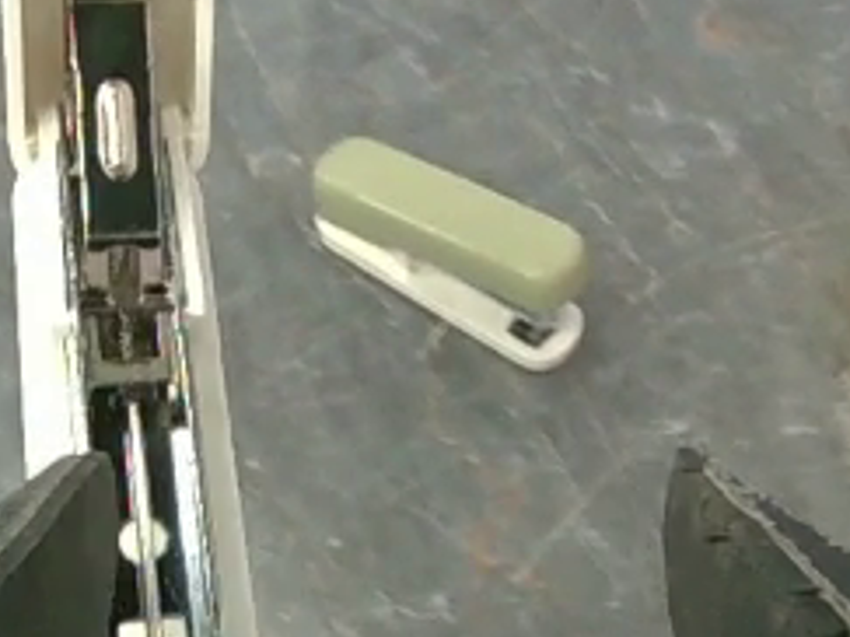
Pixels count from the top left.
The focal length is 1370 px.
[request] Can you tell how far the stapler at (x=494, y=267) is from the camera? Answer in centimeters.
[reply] 43.9 cm
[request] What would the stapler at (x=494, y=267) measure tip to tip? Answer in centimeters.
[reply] 10.5 cm
